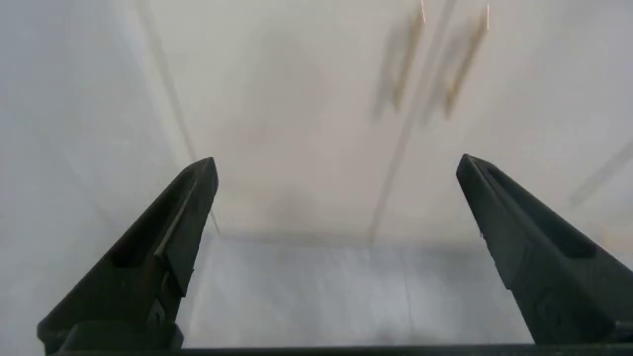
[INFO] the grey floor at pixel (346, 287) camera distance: 88.6 centimetres
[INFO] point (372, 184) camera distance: 62.9 centimetres
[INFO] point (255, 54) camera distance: 44.2 centimetres
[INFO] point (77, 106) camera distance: 35.6 centimetres
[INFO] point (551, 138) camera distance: 53.5 centimetres
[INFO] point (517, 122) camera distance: 51.1 centimetres
